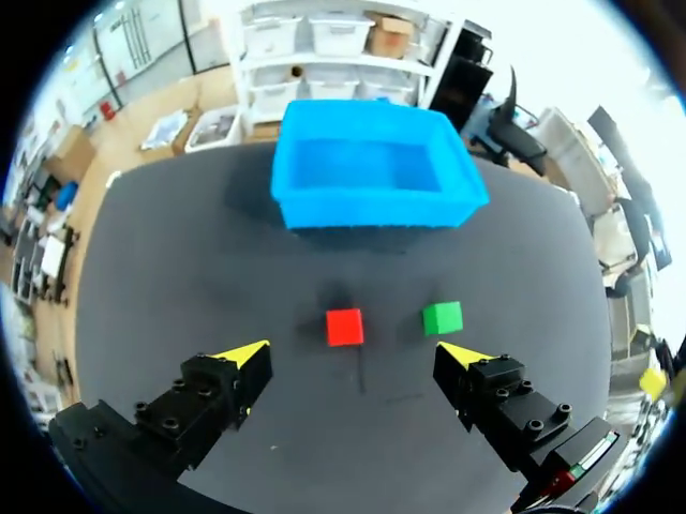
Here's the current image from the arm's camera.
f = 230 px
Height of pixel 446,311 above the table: 2.8cm
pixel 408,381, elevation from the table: 0.0cm
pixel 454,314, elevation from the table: 2.8cm
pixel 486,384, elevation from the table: 17.1cm
